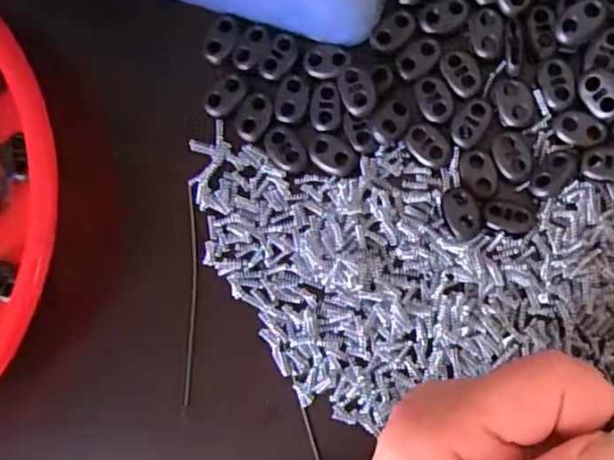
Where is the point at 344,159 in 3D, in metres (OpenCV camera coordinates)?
(0.017, -0.029, 0.260)

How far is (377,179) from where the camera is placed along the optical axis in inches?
10.09

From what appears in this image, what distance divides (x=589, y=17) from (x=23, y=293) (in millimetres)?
254

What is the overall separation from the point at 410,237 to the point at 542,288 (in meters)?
0.057

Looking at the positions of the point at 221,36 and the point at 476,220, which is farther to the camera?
the point at 221,36

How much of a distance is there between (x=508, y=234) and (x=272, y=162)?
10.5 cm

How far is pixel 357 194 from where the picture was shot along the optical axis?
0.256 meters

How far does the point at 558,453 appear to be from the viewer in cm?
14.5

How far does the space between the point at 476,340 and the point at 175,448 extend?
0.593 feet

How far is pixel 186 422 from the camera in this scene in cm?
33.2

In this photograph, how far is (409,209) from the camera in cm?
25.1

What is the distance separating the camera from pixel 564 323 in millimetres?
228

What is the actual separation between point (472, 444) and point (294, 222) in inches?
5.45

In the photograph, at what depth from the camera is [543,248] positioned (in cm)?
23.4

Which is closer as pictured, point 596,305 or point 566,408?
point 566,408

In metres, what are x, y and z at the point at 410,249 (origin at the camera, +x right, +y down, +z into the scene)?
(0.044, 0.008, 0.249)

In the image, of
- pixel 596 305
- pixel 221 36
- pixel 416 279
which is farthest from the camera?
pixel 221 36

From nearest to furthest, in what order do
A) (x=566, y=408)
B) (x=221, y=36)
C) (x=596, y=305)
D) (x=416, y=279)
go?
(x=566, y=408), (x=596, y=305), (x=416, y=279), (x=221, y=36)

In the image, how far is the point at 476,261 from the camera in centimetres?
23.9

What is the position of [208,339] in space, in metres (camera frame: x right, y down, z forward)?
(-0.053, 0.061, 0.344)

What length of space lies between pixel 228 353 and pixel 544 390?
0.755 feet

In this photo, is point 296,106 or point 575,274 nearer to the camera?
point 575,274

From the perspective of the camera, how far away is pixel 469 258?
240 millimetres
